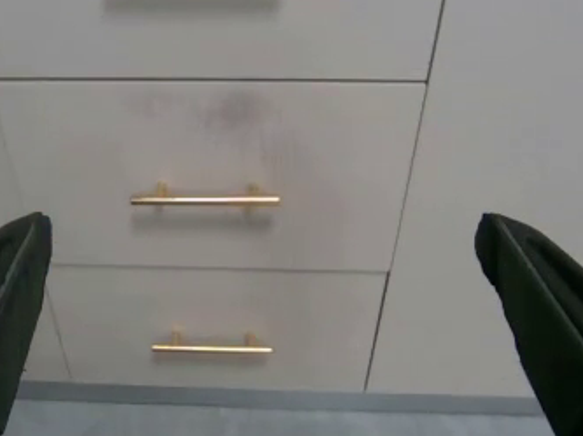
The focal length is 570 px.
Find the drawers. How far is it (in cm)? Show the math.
Pixel: (210, 156)
Endpoints: (20, 174), (404, 179)
Size in the image = sqrt((404 - 20)^2 + (179 - 174)^2) = 384 px
Physical size: about 39.9 cm
Depth = focal length * physical size / size in the image = 570 * 39.9 / 384 = 59.2 cm
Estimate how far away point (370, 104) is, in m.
0.538
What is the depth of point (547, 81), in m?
0.517
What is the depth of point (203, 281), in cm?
67.9
